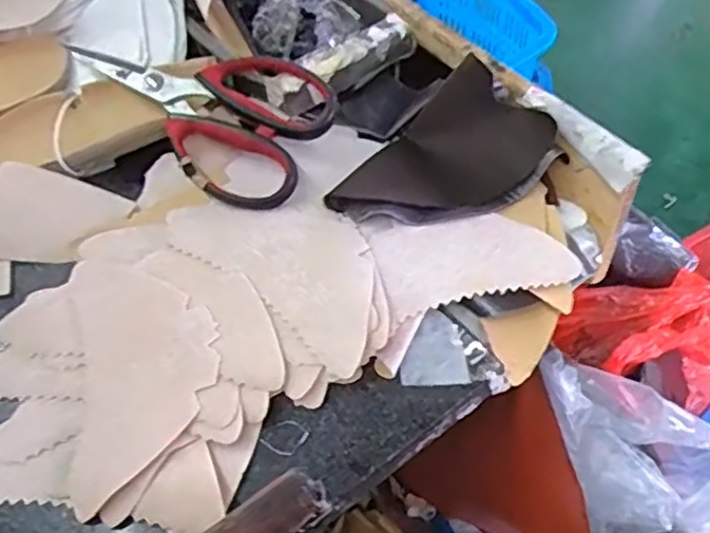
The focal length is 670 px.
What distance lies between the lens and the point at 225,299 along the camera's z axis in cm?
39.2

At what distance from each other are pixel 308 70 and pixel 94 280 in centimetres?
18.7

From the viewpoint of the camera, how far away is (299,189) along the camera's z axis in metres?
0.432

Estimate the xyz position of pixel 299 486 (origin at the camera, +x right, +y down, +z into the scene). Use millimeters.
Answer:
(-21, 85, 259)

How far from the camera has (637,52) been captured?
155.3 centimetres

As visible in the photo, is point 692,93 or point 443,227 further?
point 692,93

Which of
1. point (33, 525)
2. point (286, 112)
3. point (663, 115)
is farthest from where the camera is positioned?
point (663, 115)

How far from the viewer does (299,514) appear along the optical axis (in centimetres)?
26.1

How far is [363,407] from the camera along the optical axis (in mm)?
360

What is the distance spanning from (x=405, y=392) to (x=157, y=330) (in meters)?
0.141

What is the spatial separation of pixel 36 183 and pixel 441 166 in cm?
25.0

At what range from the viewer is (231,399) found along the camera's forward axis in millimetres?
358

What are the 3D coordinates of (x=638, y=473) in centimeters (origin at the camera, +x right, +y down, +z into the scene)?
(19.2, 14.0, 42.7)

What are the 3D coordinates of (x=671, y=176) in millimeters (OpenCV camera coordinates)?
(658, -187, 1348)

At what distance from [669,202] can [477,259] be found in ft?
3.633

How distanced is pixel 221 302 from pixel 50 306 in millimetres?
97

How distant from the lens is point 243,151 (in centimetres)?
45.1

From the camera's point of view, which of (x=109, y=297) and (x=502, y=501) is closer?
(x=109, y=297)

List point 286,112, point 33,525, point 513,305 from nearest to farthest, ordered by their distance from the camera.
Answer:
point 33,525
point 513,305
point 286,112

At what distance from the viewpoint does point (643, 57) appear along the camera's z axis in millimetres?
1541

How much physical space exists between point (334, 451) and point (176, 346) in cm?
10.5

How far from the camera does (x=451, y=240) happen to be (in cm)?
40.9

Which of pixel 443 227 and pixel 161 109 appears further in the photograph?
pixel 161 109
